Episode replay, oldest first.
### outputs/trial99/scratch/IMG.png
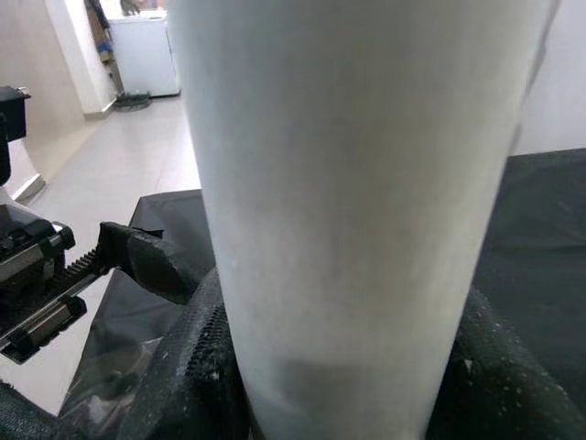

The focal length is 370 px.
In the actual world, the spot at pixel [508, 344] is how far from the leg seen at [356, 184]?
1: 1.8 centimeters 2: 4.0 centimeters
2
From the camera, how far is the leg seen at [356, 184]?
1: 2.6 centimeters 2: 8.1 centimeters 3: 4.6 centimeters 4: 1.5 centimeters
3
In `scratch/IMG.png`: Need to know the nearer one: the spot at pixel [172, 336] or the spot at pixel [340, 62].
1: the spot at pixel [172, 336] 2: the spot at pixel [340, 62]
2
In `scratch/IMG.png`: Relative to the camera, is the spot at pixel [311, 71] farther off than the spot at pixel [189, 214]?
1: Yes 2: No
2
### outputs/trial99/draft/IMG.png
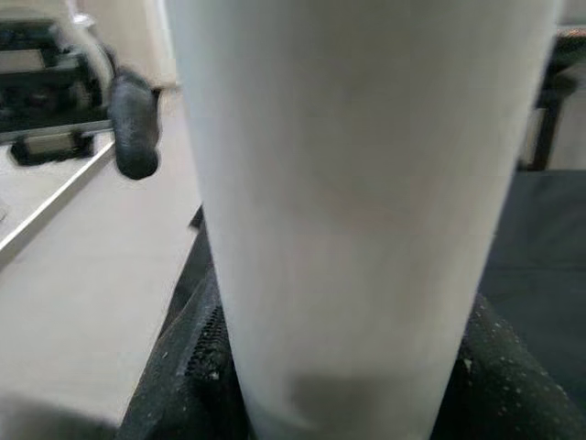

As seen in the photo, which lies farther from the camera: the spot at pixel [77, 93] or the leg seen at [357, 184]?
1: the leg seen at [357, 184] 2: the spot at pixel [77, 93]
2
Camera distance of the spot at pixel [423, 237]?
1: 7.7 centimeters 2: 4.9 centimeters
2
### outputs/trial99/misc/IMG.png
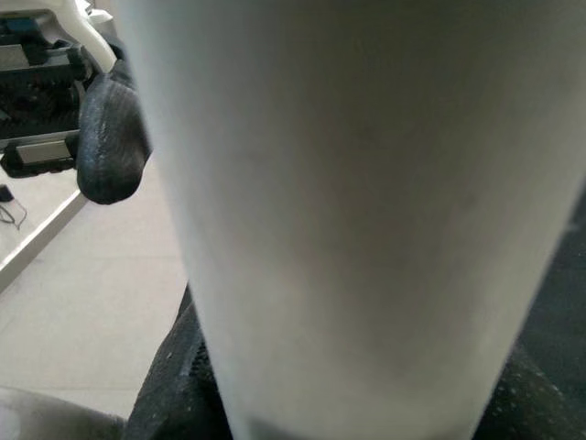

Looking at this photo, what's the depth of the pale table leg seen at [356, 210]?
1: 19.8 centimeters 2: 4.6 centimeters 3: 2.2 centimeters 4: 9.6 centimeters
2
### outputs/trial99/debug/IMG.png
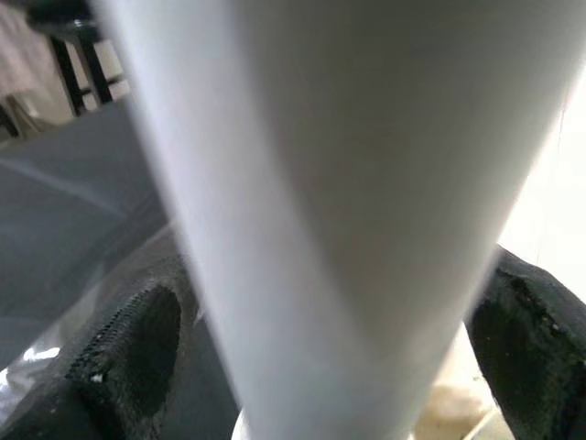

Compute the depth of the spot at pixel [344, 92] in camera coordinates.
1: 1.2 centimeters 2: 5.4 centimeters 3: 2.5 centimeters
2
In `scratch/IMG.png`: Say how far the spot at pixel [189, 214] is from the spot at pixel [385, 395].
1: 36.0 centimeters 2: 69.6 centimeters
1
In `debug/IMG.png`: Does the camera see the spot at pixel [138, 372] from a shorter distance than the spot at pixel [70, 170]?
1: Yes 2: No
1
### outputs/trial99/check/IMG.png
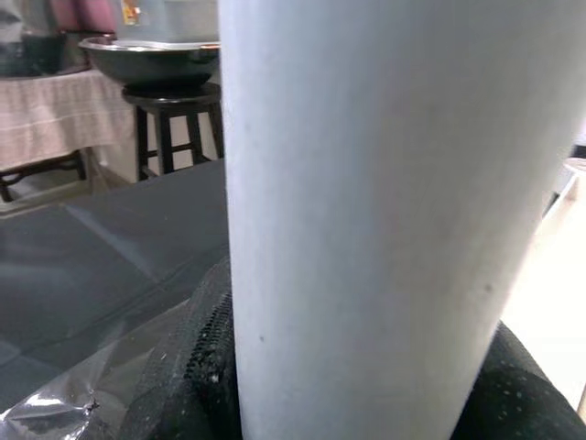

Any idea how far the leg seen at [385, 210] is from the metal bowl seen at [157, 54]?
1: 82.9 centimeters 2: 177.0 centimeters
1
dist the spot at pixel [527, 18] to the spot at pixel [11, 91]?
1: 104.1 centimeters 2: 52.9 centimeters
1
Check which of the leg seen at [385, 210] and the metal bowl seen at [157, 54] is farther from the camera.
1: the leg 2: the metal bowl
2
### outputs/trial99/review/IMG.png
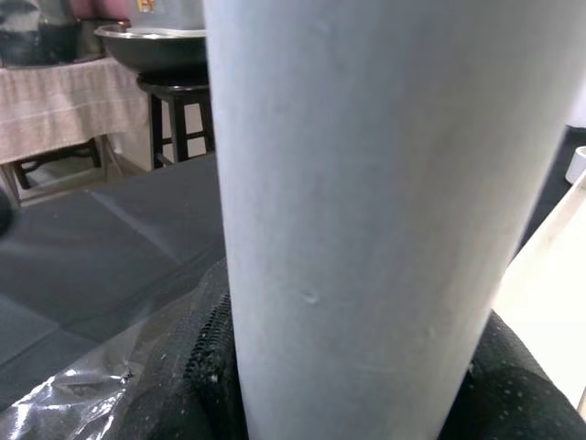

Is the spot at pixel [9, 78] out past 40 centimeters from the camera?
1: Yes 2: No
1
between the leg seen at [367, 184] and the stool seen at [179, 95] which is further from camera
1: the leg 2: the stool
2
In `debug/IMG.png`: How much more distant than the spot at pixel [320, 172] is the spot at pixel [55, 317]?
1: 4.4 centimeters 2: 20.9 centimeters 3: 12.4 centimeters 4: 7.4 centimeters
3
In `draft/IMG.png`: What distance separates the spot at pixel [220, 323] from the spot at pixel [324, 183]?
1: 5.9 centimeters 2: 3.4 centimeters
2
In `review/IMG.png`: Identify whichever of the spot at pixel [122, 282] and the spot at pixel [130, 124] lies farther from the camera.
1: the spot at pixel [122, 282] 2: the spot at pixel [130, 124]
2
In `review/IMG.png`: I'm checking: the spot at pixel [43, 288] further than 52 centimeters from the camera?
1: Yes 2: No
2
